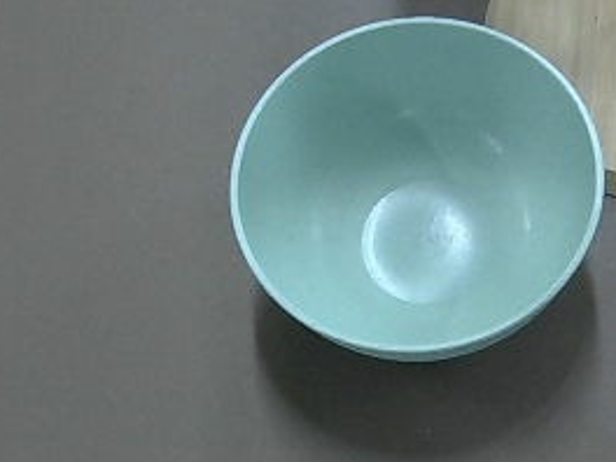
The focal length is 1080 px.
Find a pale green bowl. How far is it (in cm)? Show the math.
Location: (418, 169)
Edges: (294, 63), (539, 308)
Size in the image = sqrt((539 - 294)^2 + (308 - 63)^2) = 346 px
True size ≈ 13.0 cm
Distance from the camera = focal length * true size / size in the image = 1080 * 13.0 / 346 = 40.6 cm
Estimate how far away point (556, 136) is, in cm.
40.3
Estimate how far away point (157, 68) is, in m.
0.469
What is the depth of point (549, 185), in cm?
41.0
